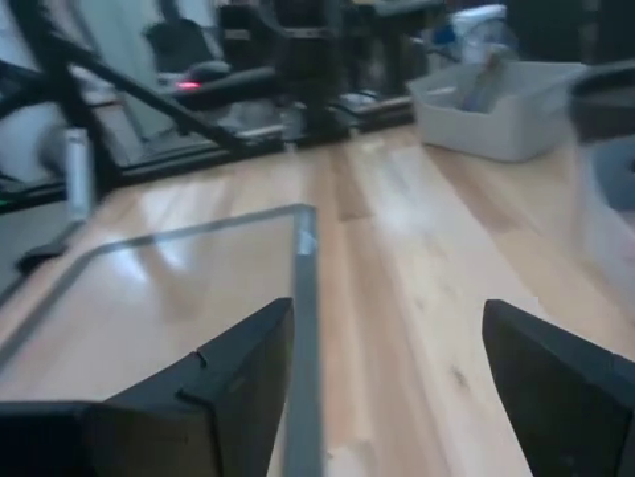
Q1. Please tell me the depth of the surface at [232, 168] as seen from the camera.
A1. about 70.9 cm

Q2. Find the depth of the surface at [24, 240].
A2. about 63.1 cm

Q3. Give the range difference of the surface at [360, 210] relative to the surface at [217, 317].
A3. about 11.5 cm

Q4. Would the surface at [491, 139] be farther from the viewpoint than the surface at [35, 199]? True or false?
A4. false

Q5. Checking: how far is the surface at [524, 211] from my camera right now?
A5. about 40.2 cm

